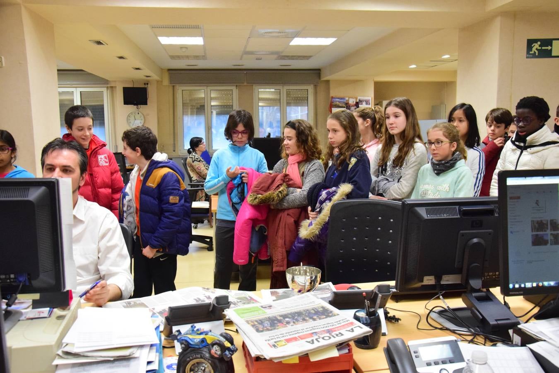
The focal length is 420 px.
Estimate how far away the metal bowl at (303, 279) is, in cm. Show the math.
Endpoints: (286, 278), (320, 278)
True span ≈ 12.6 cm
Span in the image = 320 − 286 = 34 px
Depth = focal length × true span / span in the image = 420 × 12.6 / 34 = 155.6 cm
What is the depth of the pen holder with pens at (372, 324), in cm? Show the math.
Endpoints: (369, 309), (369, 349)
True span ≈ 12.4 cm
Span in the image = 349 − 309 = 40 px
Depth = focal length × true span / span in the image = 420 × 12.4 / 40 = 130.2 cm
